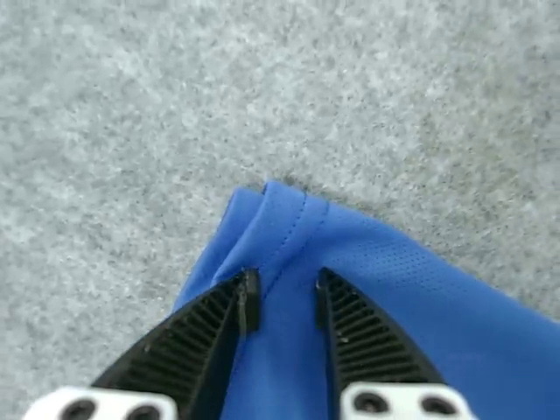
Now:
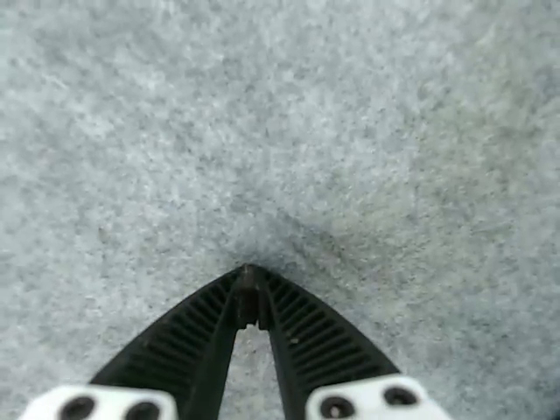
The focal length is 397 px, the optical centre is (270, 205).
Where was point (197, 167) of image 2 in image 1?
[108, 261]
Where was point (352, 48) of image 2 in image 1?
[225, 152]
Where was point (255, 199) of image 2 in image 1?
[162, 284]
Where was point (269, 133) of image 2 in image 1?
[166, 226]
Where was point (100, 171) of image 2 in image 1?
[25, 272]
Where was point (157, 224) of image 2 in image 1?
[78, 314]
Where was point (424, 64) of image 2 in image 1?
[286, 159]
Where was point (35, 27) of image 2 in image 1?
out of view
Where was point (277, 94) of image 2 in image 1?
[169, 193]
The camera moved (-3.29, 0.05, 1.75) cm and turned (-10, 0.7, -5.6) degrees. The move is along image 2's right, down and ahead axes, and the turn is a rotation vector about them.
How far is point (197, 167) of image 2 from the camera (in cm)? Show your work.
In image 1: (108, 261)
Lens distortion: small
Without the rotation = (108, 261) rotated by (10, -0.7, 5.6) degrees = (102, 175)
Parallax in x = 102 - 197 = -95 px
Pixels from centre = 102 - 270 = -168 px
Depth = (focal length * move right - pixels from centre * move ahead) / parallax = (397 * (-3.29) - (-168) * 1.75) / (-95) = (-1306.13 - (-294)) / (-95) = -1012.13 / (-95) = 10.7 cm
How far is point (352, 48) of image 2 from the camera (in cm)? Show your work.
In image 1: (225, 152)
Lens distortion: small
Without the rotation = (225, 152) rotated by (10, -0.7, 5.6) degrees = (227, 74)
Parallax in x = 227 - 352 = -125 px
Pixels from centre = 227 - 270 = -43 px
Depth = (focal length * move right - pixels from centre * move ahead) / parallax = (397 * (-3.29) - (-43) * 1.75) / (-125) = (-1306.13 - (-75.25)) / (-125) = -1230.88 / (-125) = 9.8 cm
